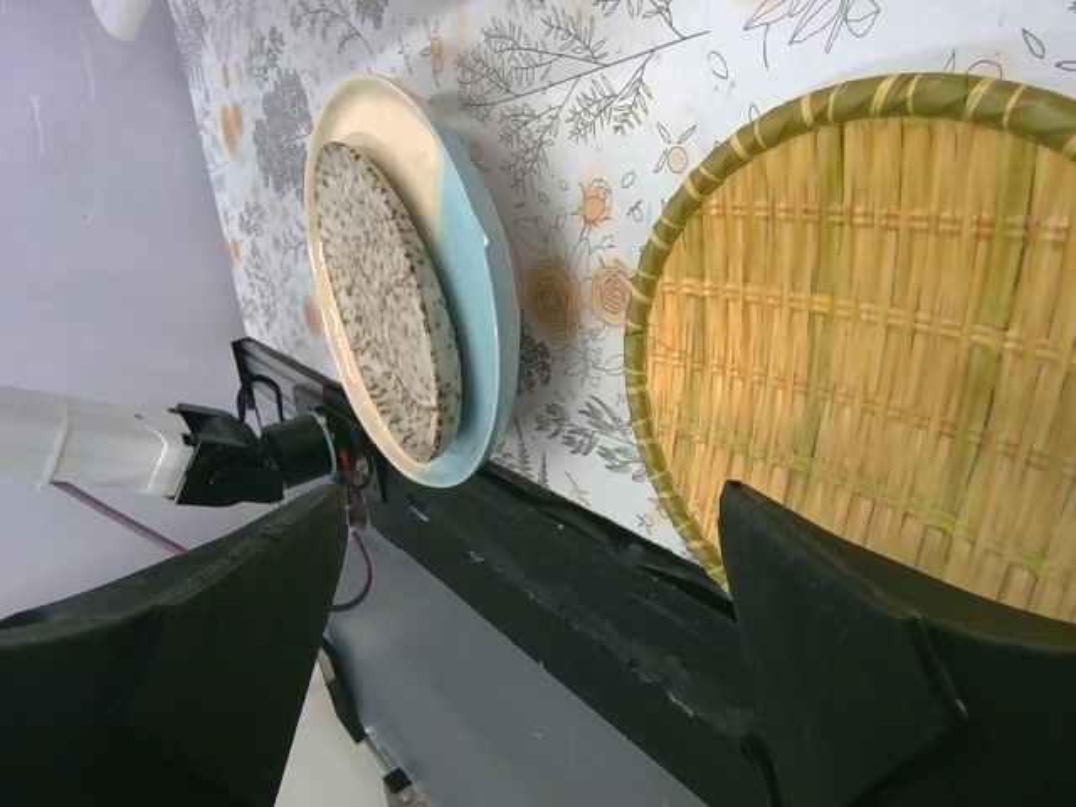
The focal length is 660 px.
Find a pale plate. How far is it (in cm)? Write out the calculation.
Location: (367, 113)
Endpoints: (368, 76), (461, 481)
Size in pixels = √((461 − 368)² + (481 − 76)²) = 416 px
True size ≈ 19.4 cm
Distance from the camera = focal length × true size / size in pixels = 660 × 19.4 / 416 = 30.8 cm
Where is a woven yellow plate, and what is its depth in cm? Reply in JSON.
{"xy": [849, 337], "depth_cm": 19.6}
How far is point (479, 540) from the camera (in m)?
0.457
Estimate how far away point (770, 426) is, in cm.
22.6
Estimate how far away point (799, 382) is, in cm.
21.4
